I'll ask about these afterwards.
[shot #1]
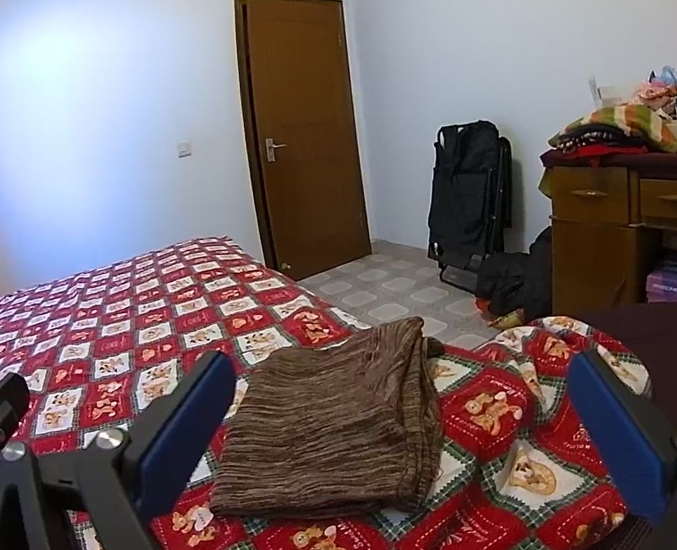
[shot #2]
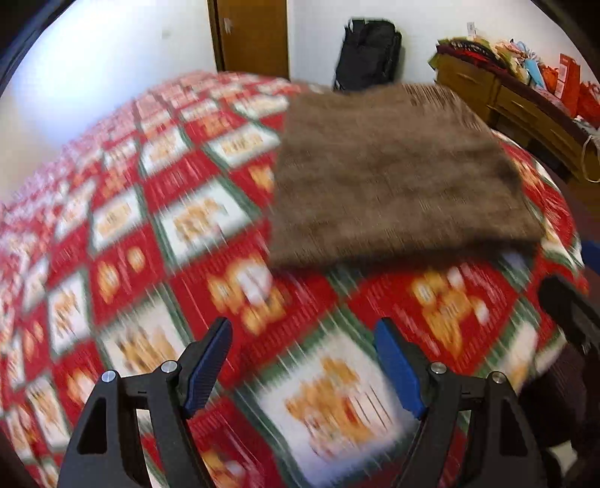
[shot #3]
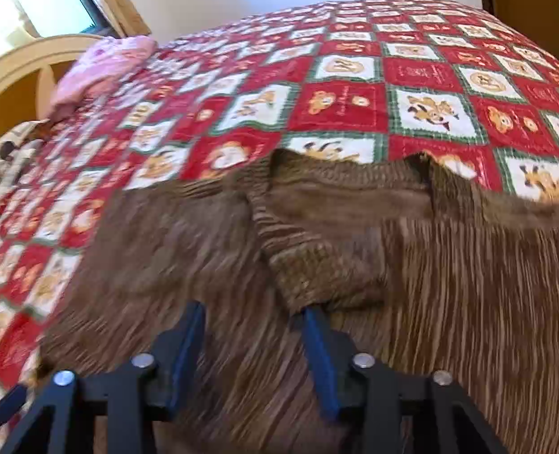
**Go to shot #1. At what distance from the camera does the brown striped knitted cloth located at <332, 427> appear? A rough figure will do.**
0.3 m

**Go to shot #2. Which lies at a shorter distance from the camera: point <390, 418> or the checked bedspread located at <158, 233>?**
point <390, 418>

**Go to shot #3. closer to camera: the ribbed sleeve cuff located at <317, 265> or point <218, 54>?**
the ribbed sleeve cuff located at <317, 265>

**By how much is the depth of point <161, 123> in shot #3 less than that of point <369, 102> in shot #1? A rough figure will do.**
2.0 m

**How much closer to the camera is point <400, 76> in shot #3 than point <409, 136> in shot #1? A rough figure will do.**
1.9 m

